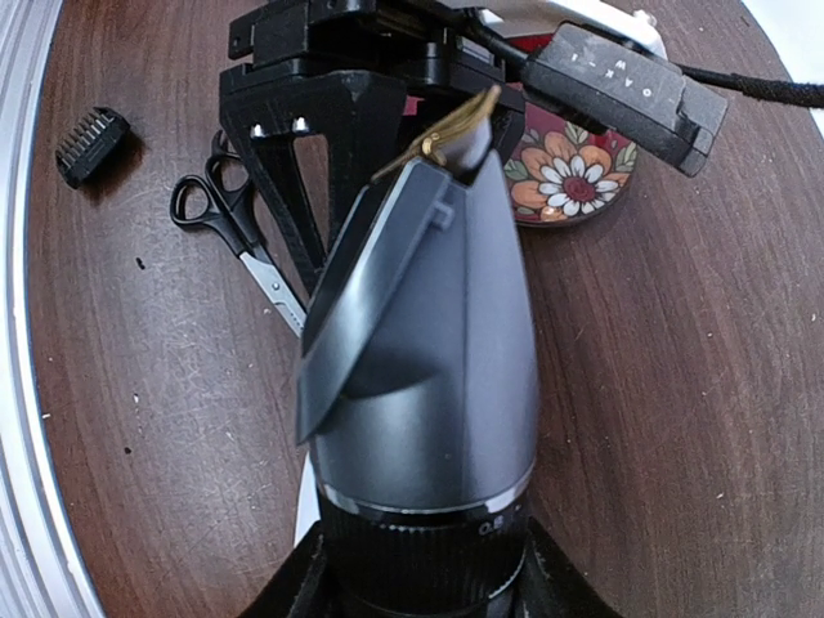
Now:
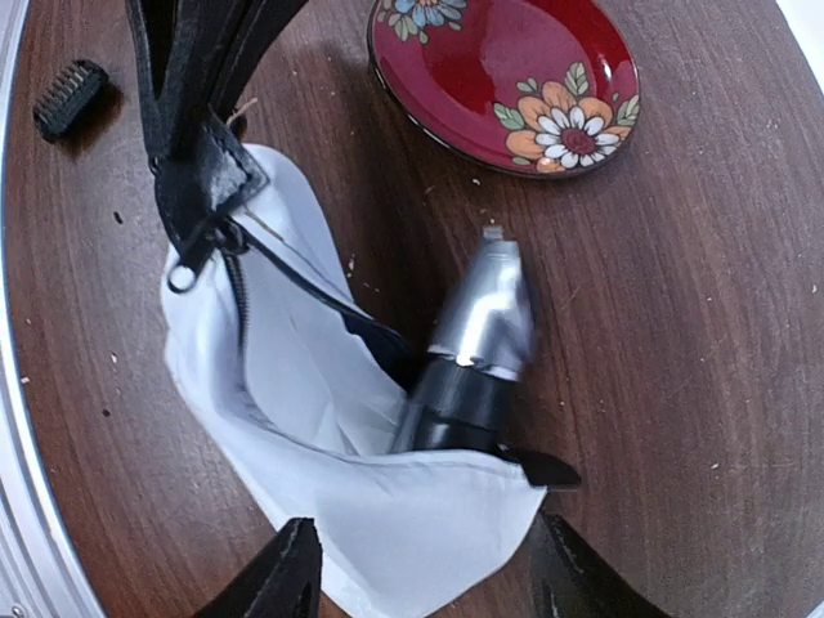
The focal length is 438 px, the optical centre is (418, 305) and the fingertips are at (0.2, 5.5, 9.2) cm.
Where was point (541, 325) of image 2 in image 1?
[547, 365]
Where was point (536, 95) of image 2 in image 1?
[538, 146]
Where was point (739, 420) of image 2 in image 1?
[743, 450]
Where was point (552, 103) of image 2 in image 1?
[554, 153]
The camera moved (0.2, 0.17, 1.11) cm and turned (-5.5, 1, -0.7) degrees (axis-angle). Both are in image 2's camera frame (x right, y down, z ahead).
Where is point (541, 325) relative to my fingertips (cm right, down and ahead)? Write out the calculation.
Same point in image 1: (547, 365)
Lens distortion: small
Corrected for the turn = (547, 365) rotated by (5.5, -1, 0.7) degrees = (537, 324)
Disparity in x = 537 − 541 = -4 px, too small to triangulate
Estimated depth ≈ 21.2 cm
Right of the camera ≈ 6.2 cm
Down from the camera ≈ 1.0 cm
From the fingertips = (right, down, depth) − fingertips = (6.2, 1.0, 21.2) − (0.2, 5.5, 9.2) = (6.0, -4.5, 12.0) cm
Between the fingers? no
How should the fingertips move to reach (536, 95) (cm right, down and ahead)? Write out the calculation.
Same point in image 1: (538, 146)
Lens distortion: too large to triangulate
Estimated depth ≈ 21.5 cm
Right of the camera ≈ 6.5 cm
Down from the camera ≈ -11.5 cm
From the fingertips = (right, down, depth) − fingertips = (6.5, -11.5, 21.5) − (0.2, 5.5, 9.2) = (6.3, -17.0, 12.3) cm
Between the fingers? no
